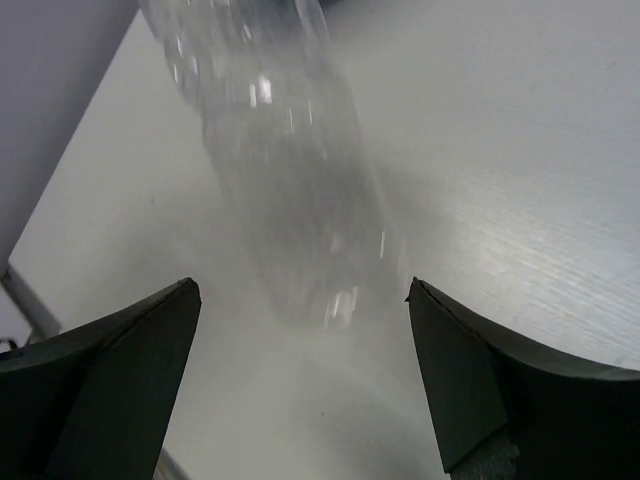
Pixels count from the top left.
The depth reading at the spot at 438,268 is 317mm.
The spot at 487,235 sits 306mm from the camera.
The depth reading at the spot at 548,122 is 305mm.
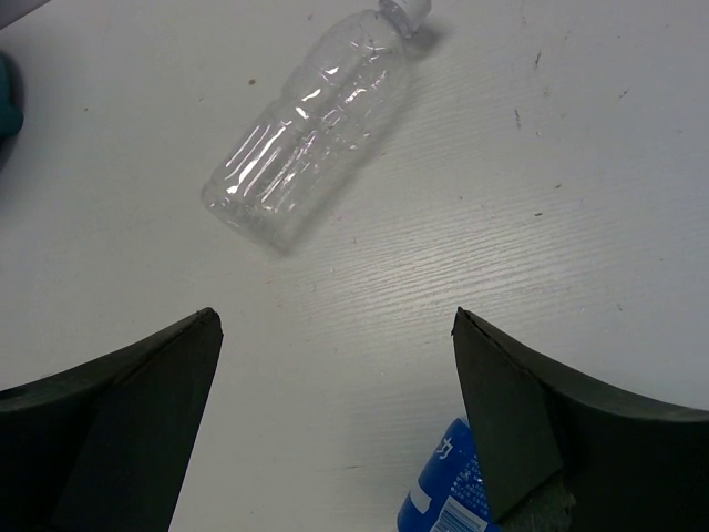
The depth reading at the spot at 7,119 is 478mm.
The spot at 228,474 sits 329mm from the camera.
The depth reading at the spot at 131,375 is 90mm.
